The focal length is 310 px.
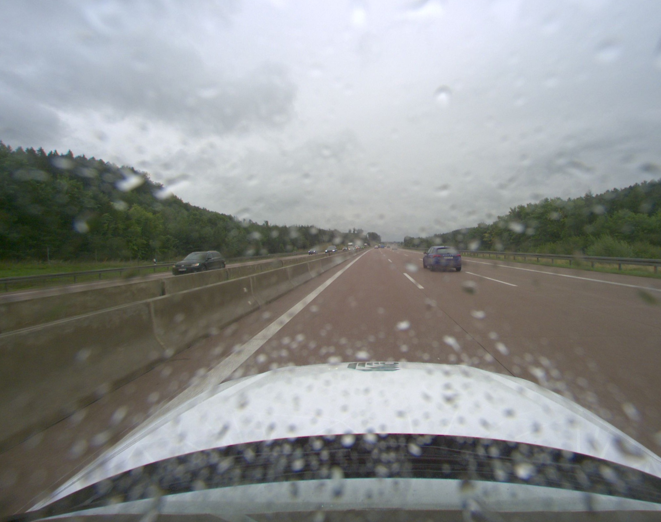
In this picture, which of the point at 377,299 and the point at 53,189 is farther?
the point at 53,189

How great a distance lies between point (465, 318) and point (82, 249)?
47.4 m

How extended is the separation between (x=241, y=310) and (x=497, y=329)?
5.26m

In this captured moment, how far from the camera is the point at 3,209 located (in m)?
32.5

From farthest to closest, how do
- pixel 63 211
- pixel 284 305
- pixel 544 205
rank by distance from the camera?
pixel 544 205, pixel 63 211, pixel 284 305

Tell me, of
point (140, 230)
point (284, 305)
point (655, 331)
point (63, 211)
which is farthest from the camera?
point (140, 230)

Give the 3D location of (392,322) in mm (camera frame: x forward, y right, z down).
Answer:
(6061, 1238, 1174)

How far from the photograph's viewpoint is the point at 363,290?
10571 millimetres

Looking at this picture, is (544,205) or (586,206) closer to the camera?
(586,206)

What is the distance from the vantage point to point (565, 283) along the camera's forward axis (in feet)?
35.0

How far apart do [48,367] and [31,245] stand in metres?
41.5

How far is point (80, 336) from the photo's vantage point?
12.1ft

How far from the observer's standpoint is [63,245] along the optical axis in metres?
39.1

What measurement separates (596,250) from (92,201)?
57.2 meters

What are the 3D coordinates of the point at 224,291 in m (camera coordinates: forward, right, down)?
(6.83, -2.12, 0.61)

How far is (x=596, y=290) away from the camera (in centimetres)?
902

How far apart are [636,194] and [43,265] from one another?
87051 mm

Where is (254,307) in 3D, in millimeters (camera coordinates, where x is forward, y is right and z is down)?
(7910, -1758, 1088)

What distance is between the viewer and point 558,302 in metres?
7.43

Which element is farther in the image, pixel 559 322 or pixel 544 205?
pixel 544 205

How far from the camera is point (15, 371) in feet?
10.2

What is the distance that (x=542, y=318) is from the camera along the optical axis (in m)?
5.92

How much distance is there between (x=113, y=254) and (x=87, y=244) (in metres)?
4.86
